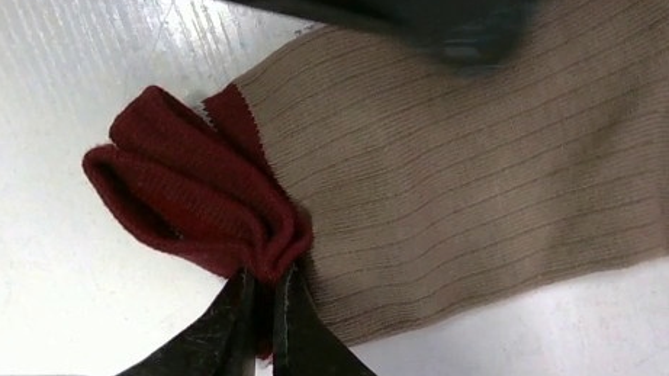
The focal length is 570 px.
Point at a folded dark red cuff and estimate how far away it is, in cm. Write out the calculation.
Position in the image: (193, 193)
Edge pixels: (129, 230), (264, 156)
Apparent size = √((264 − 129)² + (230 − 156)²) = 154 px
True size ≈ 4.1 cm
Depth = focal length × true size ÷ apparent size = 570 × 4.1 ÷ 154 = 15.2 cm
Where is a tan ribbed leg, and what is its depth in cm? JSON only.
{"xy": [510, 177], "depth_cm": 14.2}
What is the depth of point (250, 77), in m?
0.147
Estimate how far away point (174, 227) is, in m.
0.153
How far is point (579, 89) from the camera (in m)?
0.134
